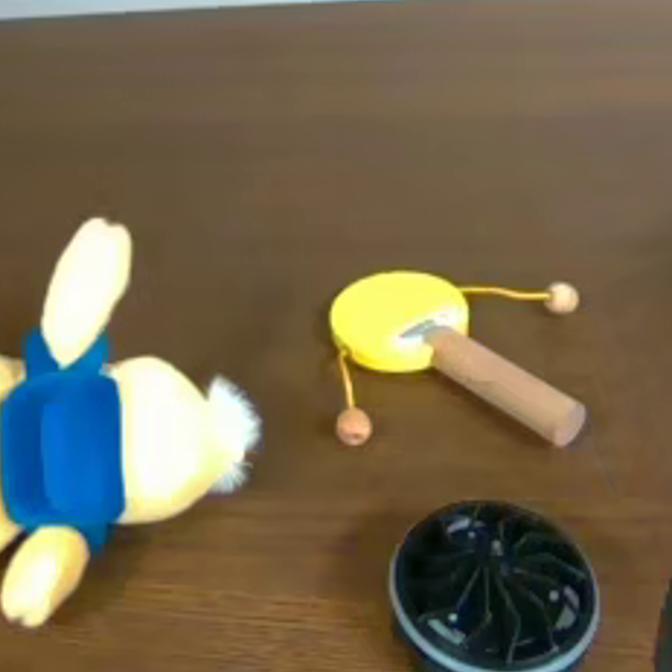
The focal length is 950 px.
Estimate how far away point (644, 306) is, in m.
0.348
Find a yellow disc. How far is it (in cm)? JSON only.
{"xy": [388, 304], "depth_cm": 34.7}
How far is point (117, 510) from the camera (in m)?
0.268
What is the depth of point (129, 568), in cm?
28.6
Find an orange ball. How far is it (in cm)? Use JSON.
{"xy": [350, 423], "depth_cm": 31.3}
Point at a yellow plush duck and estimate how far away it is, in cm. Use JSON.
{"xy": [59, 446], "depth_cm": 26.2}
